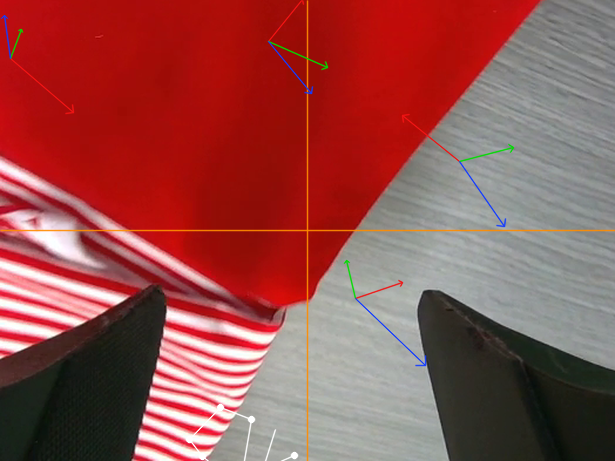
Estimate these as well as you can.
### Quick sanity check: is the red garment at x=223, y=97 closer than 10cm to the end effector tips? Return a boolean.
true

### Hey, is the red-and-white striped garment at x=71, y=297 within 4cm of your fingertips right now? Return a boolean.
false

